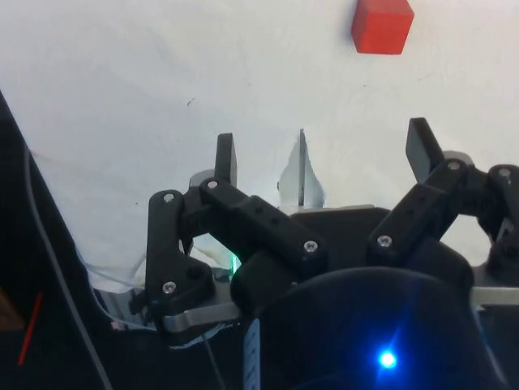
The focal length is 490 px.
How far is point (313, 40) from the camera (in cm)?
58.6
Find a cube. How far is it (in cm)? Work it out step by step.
Location: (382, 24)
Opposite edges: (350, 27), (410, 27)
Size in pixels = 410 - 350 = 60 px
Real size ≈ 7.0 cm
Depth = focal length × real size / size in pixels = 490 × 7.0 / 60 = 57.2 cm
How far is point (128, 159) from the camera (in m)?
0.709
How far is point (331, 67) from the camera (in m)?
0.614
